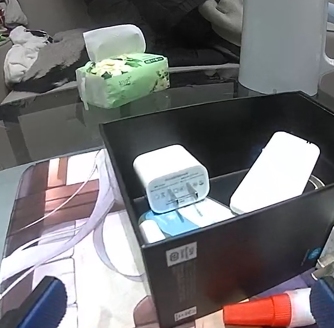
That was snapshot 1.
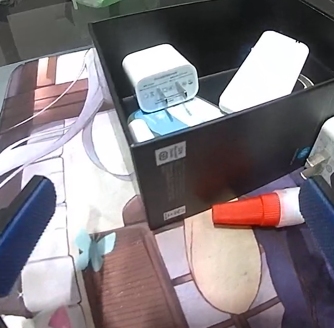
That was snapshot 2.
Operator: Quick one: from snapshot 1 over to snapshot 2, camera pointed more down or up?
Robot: down
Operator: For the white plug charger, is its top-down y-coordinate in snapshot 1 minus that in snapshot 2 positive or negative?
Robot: positive
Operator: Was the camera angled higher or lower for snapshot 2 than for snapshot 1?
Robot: lower
